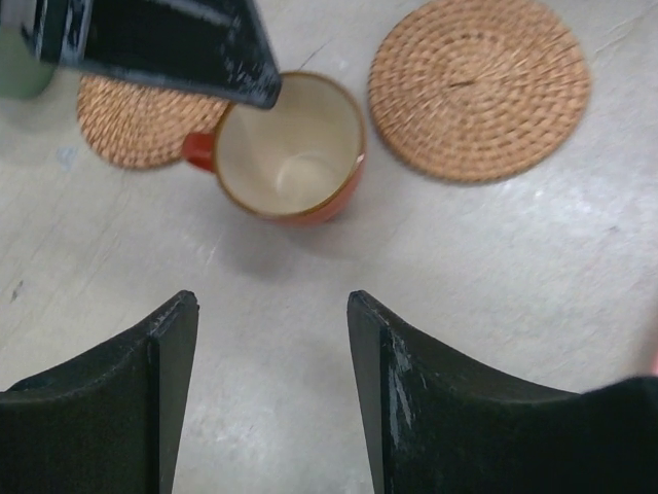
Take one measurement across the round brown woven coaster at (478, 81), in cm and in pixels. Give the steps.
Physical size ≈ 9.8 cm
Edge pixels: (369, 90), (589, 90)
Size in the image = 589 - 369 = 220 px
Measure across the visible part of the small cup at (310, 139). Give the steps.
Physical size ≈ 6.3 cm
Edge pixels: (230, 198), (357, 105)
Size in the image = sqrt((357 - 230)^2 + (198 - 105)^2) = 157 px
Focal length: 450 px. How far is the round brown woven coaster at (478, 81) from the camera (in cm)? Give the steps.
Distance = focal length * physical size / size in the image = 450 * 9.8 / 220 = 20.0 cm
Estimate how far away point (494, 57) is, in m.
0.214
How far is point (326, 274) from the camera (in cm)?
22.2
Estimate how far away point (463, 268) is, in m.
0.206
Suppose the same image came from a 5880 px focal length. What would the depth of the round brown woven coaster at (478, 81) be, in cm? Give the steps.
Distance = focal length * physical size / size in the image = 5880 * 9.8 / 220 = 261.9 cm
